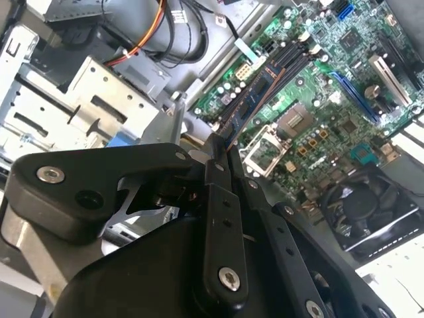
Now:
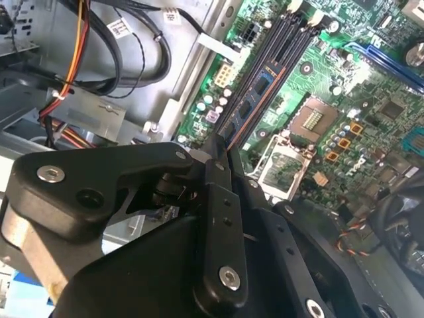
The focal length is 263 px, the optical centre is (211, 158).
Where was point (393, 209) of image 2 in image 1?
[335, 195]
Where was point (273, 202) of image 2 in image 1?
[254, 175]
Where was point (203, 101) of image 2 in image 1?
[223, 86]
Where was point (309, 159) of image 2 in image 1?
[286, 150]
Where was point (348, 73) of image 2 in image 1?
[327, 92]
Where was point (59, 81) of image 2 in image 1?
[130, 44]
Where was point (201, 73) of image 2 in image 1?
[226, 65]
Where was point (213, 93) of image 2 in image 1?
[231, 82]
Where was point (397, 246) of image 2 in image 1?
[332, 220]
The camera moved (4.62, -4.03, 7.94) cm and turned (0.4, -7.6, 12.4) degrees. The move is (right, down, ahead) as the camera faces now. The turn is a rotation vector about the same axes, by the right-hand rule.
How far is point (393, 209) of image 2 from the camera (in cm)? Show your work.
Match in image 1: (335, 195)
Lens distortion: small
With the camera's turn undone = (335, 195) rotated by (-0.4, 7.6, -12.4) degrees = (386, 166)
Shift in y = 166 − 209 = -43 px
Pixels from centre = 166 − 158 = 8 px
Depth = (focal length × move down − pixels from centre × move ahead) ÷ shift = (263 × (-4.03) − 8 × 7.94) ÷ (-43) = (-1059.89 − 63.52) ÷ (-43) = -1123.41 ÷ (-43) = 26.1 cm
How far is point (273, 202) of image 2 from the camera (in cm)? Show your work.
Match in image 1: (254, 175)
Lens distortion: small
With the camera's turn undone = (254, 175) rotated by (-0.4, 7.6, -12.4) degrees = (294, 164)
Shift in y = 164 − 202 = -38 px
Pixels from centre = 164 − 158 = 6 px
Depth = (focal length × move down − pixels from centre × move ahead) ÷ shift = (263 × (-4.03) − 6 × 7.94) ÷ (-38) = (-1059.89 − 47.64) ÷ (-38) = -1107.53 ÷ (-38) = 29.1 cm
